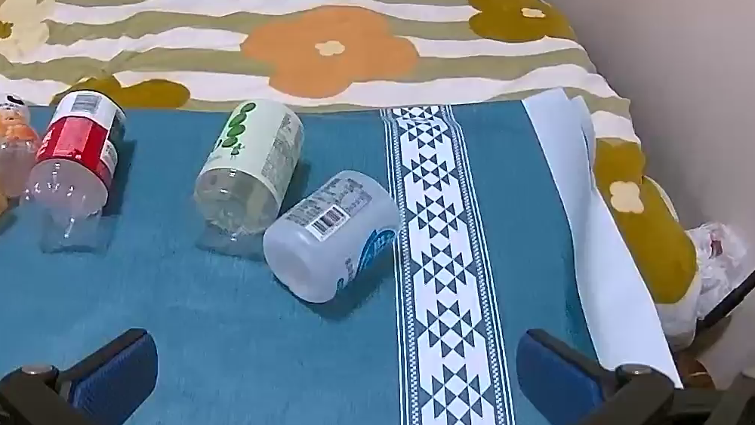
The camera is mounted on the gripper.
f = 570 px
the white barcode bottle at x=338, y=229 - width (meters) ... 0.056
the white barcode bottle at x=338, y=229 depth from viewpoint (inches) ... 13.2
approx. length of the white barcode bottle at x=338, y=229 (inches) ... 3.5
